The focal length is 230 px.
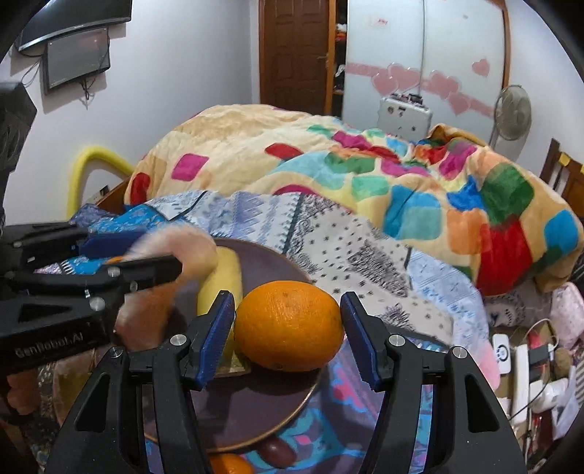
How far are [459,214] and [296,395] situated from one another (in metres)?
0.437

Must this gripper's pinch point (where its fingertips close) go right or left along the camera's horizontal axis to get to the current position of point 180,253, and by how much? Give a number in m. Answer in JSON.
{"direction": "left", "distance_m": 0.073}

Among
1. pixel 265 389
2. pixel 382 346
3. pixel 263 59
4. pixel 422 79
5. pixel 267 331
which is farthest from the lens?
pixel 263 59

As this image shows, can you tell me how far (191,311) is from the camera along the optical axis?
170 millimetres

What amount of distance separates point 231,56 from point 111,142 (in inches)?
60.93

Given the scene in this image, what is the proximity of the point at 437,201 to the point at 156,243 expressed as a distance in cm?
47.8

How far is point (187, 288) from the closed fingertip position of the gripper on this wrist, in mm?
106

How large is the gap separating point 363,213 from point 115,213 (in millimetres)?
697

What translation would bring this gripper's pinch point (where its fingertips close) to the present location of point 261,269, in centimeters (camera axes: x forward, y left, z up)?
(7.5, 2.3, 1.1)

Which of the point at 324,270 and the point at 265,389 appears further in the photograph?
the point at 324,270

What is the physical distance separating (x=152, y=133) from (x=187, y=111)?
403 millimetres

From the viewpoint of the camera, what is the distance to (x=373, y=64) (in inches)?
49.52

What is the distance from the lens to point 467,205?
0.381 m

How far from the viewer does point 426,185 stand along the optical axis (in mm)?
422

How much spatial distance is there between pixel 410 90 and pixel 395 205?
162.6cm

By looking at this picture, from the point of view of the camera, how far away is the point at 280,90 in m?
2.145

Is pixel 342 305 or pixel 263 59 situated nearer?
pixel 342 305

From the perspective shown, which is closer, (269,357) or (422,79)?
(269,357)

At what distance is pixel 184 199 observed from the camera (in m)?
0.403

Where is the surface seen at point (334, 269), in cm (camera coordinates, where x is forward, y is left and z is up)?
(25.7, -5.7, -3.2)

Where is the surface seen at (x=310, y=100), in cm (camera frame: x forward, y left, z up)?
(210.7, -26.7, 154.6)

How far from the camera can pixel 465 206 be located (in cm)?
38.0

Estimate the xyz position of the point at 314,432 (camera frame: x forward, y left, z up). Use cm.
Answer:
(10.9, -1.9, -12.6)

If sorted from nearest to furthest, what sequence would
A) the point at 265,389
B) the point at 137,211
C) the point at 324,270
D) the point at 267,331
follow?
the point at 267,331, the point at 265,389, the point at 324,270, the point at 137,211

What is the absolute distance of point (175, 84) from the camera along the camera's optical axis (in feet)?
3.980

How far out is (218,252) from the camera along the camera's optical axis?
0.593ft

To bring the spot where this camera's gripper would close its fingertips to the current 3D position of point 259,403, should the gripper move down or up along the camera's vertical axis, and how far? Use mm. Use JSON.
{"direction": "down", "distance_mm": 66}
